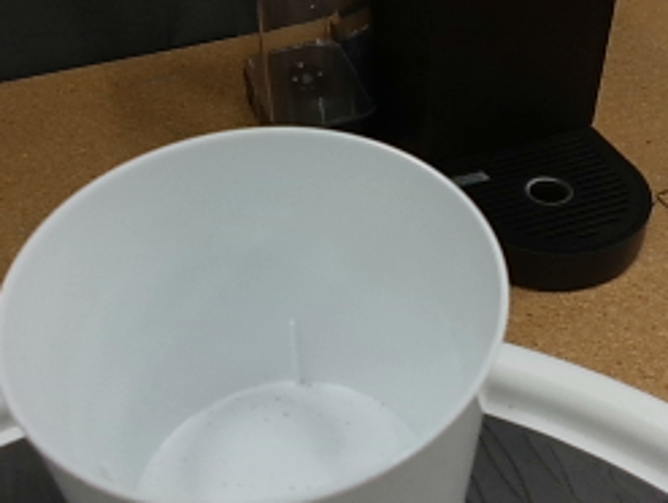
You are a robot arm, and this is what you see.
Looking at this photo, what's the depth of point (x=12, y=87)? [mm] -> 679 millimeters
Looking at this photo, what's the depth of point (x=298, y=182)? [mm] -> 145 millimeters
Looking at this photo, what's the depth of point (x=25, y=31)? [mm] -> 675 millimeters
Looking at this photo, what's the depth of point (x=239, y=174)? [mm] -> 144 millimeters
Looking at this photo, what's the depth of point (x=534, y=347)? [mm] -> 449 millimeters
Looking at this photo, what's the depth of point (x=520, y=152)? [mm] -> 537 millimeters
